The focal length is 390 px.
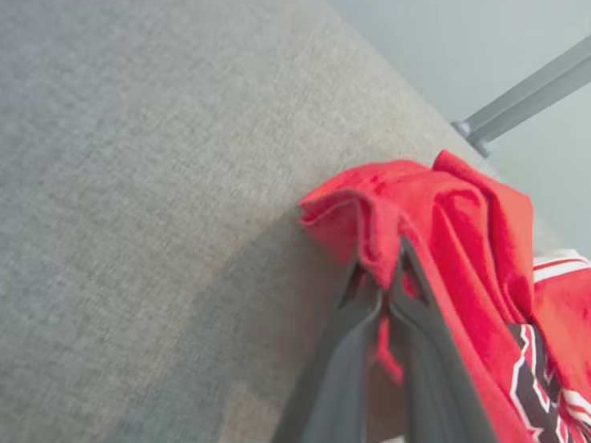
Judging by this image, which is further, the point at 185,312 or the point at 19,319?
the point at 185,312

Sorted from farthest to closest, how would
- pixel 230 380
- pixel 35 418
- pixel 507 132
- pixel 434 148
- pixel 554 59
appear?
pixel 507 132
pixel 554 59
pixel 434 148
pixel 230 380
pixel 35 418

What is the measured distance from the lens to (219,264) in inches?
6.22

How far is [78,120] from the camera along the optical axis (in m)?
0.154

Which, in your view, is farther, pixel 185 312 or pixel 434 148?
pixel 434 148

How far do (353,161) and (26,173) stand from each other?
0.148 meters

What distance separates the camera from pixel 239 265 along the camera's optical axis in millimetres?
162

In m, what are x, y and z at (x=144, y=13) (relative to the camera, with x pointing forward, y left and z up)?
(0.190, 0.067, 0.094)

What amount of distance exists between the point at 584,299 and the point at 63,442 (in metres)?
0.282

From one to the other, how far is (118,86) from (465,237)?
0.173m

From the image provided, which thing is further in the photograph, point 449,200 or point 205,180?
point 449,200

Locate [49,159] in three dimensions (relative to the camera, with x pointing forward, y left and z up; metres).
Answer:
(0.144, 0.080, 0.020)

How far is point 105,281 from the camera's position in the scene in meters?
0.137

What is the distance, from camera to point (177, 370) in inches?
5.37

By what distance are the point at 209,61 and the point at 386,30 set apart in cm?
48.1

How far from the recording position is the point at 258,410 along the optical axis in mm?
143

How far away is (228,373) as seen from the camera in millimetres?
144

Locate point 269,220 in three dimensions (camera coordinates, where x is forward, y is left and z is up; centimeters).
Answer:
(17.7, 1.0, 0.1)

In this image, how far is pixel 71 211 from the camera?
0.141 meters

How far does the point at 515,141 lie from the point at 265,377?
2.248 ft

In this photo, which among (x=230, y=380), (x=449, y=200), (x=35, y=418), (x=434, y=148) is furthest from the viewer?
(x=434, y=148)

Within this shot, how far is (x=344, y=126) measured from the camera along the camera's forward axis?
23.5cm

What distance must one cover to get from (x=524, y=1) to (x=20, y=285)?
62.6cm
